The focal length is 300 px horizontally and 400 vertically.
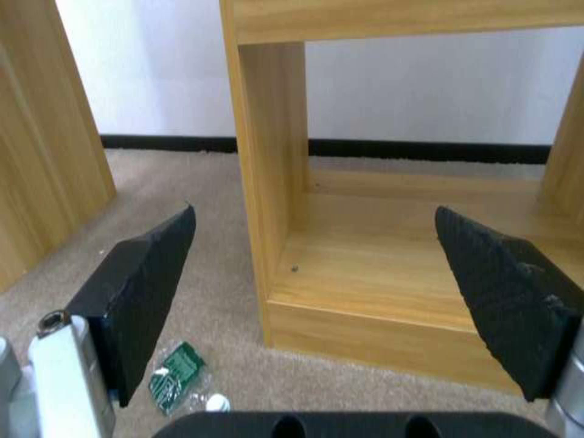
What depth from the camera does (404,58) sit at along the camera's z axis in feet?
3.08

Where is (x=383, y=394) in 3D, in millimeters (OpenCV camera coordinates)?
(176, 256, 572)

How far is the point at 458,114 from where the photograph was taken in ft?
3.16

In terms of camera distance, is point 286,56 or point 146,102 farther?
point 146,102

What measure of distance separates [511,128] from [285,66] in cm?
80.8

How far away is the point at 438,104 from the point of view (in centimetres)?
96.5

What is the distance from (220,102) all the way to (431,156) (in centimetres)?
80.9

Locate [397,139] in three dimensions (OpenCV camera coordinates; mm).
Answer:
(370, -214, 1046)

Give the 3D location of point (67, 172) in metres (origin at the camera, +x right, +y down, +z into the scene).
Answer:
(-0.712, -0.111, 0.921)

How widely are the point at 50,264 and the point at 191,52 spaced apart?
71.4 centimetres

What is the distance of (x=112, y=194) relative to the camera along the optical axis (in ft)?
3.62

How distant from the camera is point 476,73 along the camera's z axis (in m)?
0.90

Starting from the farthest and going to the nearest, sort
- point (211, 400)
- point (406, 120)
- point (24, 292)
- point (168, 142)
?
point (168, 142)
point (406, 120)
point (24, 292)
point (211, 400)

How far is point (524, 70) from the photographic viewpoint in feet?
2.85

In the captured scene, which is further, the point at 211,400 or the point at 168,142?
the point at 168,142

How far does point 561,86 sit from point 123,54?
1.54 m

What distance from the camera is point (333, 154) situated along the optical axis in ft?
3.67

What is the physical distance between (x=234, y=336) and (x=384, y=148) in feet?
2.36

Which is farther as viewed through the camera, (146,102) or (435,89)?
(146,102)

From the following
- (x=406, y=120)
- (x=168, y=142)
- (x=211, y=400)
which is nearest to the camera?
(x=211, y=400)

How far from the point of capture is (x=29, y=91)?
798mm

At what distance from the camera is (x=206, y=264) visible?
83.6cm

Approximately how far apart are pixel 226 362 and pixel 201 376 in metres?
0.05
